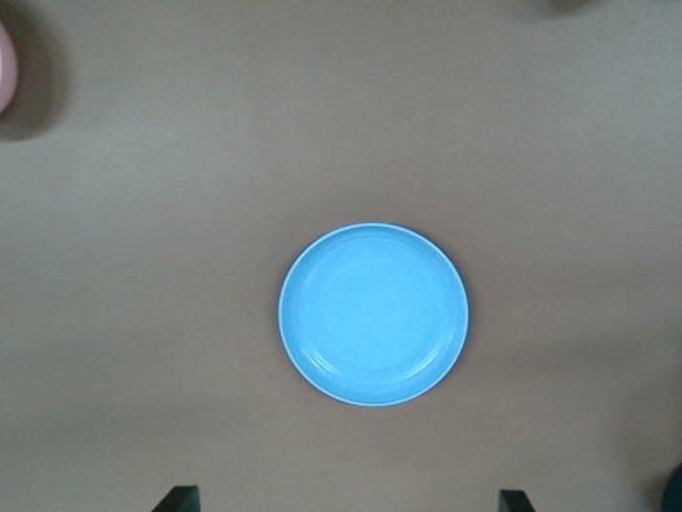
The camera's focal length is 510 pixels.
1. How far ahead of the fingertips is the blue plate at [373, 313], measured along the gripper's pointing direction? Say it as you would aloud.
fifteen inches
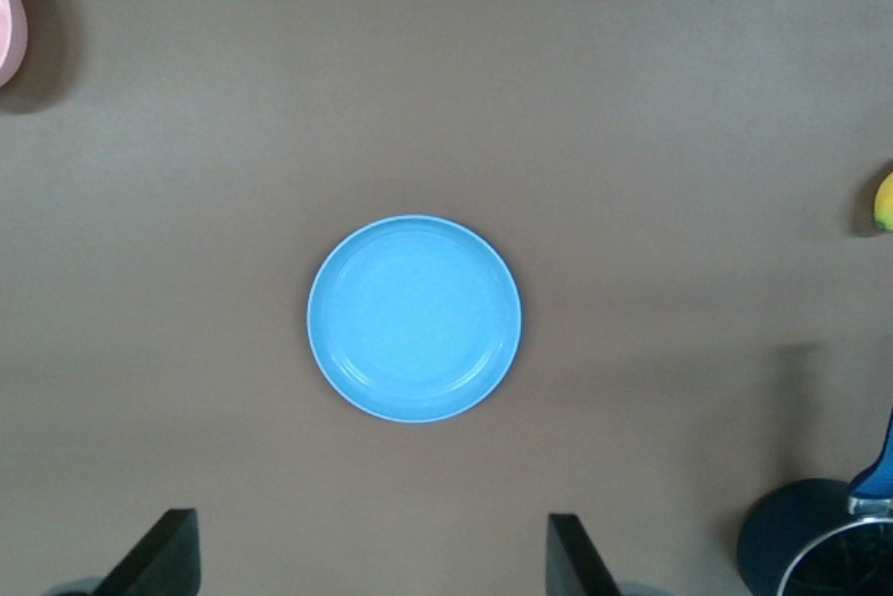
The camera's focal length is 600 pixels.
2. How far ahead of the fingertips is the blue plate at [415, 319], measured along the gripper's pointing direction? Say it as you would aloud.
sixteen inches
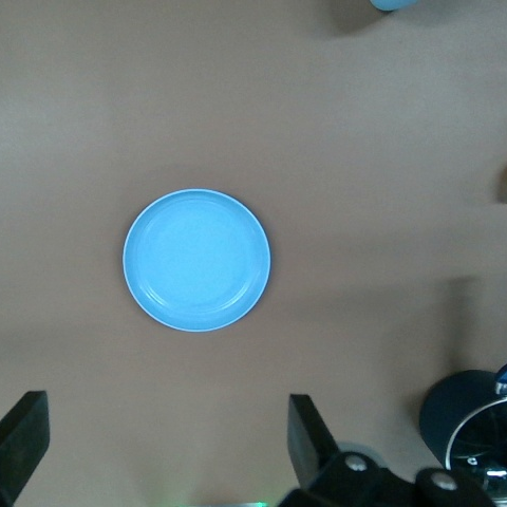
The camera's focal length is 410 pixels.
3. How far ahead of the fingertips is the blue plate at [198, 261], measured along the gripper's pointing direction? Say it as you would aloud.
sixteen inches
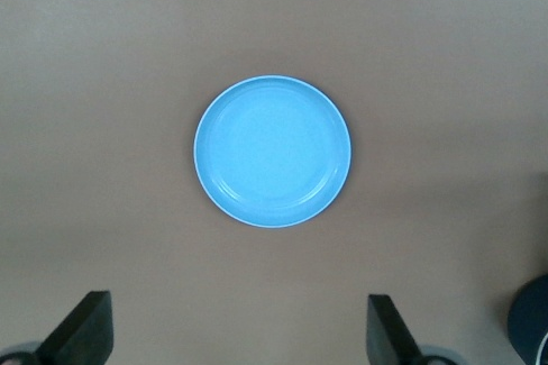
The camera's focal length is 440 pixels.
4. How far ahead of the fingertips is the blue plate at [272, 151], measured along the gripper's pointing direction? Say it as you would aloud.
sixteen inches
